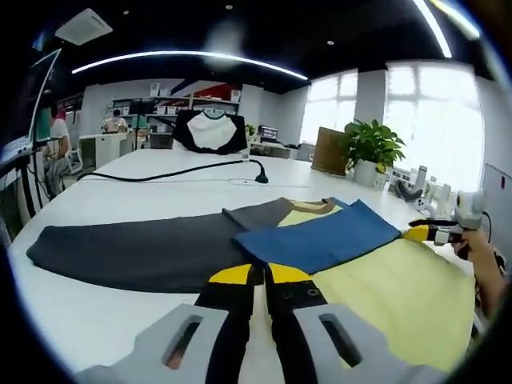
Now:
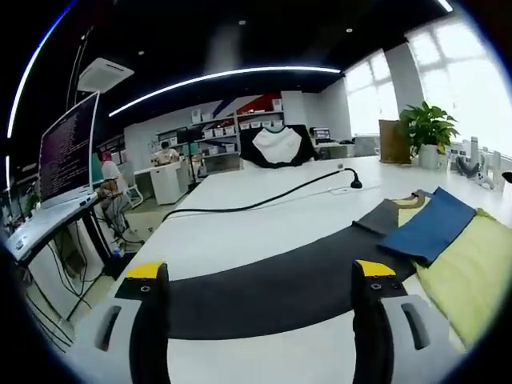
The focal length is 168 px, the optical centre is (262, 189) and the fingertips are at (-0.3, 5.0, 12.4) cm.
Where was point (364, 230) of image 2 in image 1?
[230, 219]
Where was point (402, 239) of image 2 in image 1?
[268, 240]
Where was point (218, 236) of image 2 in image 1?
[105, 198]
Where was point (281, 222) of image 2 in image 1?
[159, 197]
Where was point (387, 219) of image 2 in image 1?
[267, 216]
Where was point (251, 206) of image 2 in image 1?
[146, 179]
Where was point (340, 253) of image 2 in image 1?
[187, 234]
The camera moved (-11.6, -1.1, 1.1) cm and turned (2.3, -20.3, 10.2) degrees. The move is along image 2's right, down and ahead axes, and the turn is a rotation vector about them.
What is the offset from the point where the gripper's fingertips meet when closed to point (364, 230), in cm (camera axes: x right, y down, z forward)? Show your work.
Same point in image 1: (230, 219)
Lens distortion: too large to triangulate
Estimated depth ≈ 23.5 cm
Right of the camera ≈ 16.9 cm
Down from the camera ≈ 6.6 cm
Offset = (right, down, depth) − fingertips = (16.9, 6.6, 23.5) − (-0.3, 5.0, 12.4) = (17.2, 1.6, 11.1) cm
Would closing now pinch that exact spot? no
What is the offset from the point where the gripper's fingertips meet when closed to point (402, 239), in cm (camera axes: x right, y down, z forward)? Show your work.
Same point in image 1: (268, 240)
Lens distortion: too large to triangulate
Estimated depth ≈ 17.2 cm
Right of the camera ≈ 20.2 cm
Down from the camera ≈ 7.2 cm
Offset = (right, down, depth) − fingertips = (20.2, 7.2, 17.2) − (-0.3, 5.0, 12.4) = (20.5, 2.2, 4.8) cm
Would closing now pinch that exact spot? no
